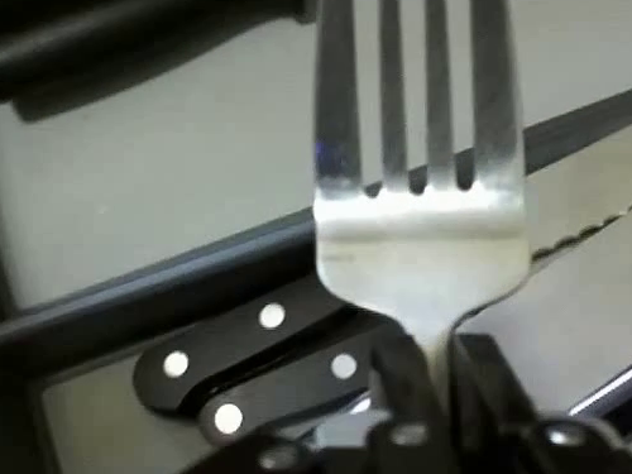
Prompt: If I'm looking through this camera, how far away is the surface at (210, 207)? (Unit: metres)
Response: Depth: 0.308 meters.

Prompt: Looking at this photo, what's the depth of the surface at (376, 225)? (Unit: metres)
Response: I'd say 0.160 meters.

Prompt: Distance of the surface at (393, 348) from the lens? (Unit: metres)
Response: The camera is 0.160 meters from the surface at (393, 348).

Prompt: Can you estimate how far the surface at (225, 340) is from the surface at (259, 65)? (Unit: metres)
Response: Estimated: 0.097 meters.

